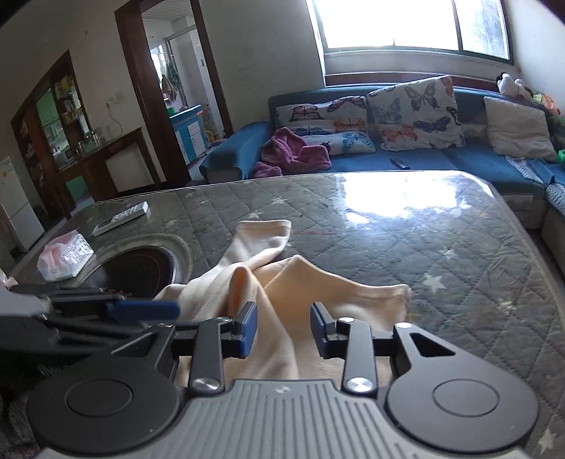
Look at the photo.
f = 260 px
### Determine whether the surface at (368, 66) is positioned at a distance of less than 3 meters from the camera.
Yes

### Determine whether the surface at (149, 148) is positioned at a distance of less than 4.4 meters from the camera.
Yes

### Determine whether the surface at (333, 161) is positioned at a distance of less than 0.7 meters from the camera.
No

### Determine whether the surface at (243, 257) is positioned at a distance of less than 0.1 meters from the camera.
No

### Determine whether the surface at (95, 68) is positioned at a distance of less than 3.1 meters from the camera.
Yes

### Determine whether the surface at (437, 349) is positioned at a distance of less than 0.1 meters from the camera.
Yes

